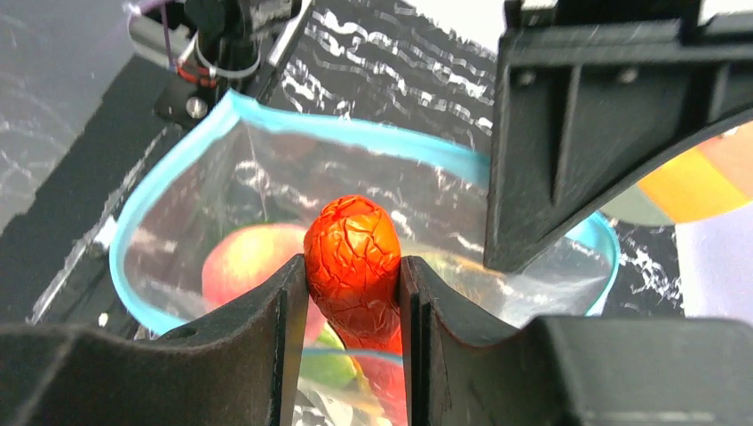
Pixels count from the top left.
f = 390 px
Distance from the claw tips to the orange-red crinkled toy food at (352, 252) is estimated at 2 centimetres.
